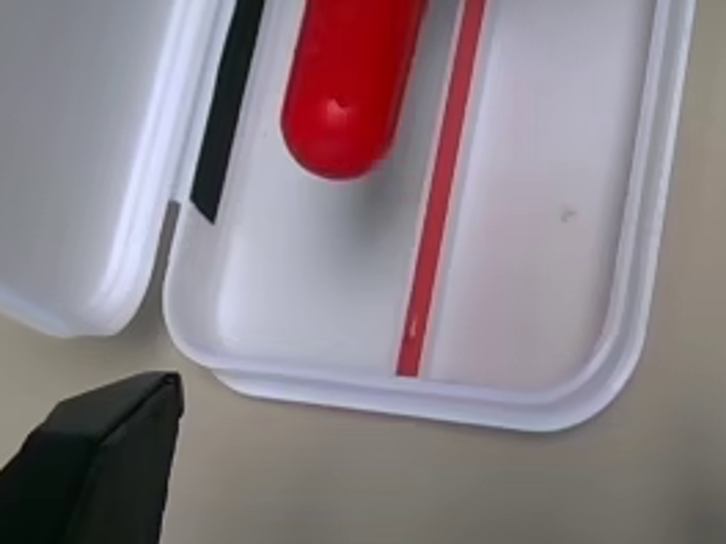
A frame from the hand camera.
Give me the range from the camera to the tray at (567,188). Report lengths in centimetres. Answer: 19.8
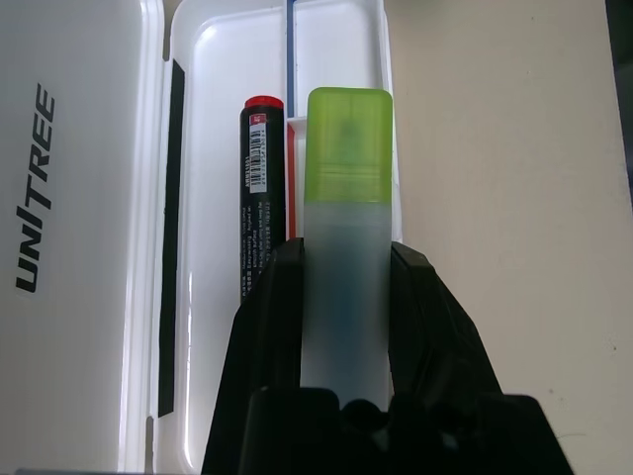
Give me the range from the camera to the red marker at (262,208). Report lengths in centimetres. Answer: 13.9
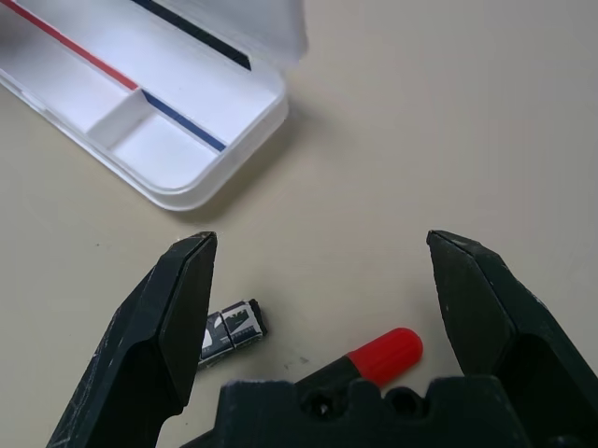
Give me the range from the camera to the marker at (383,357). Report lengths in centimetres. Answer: 14.8
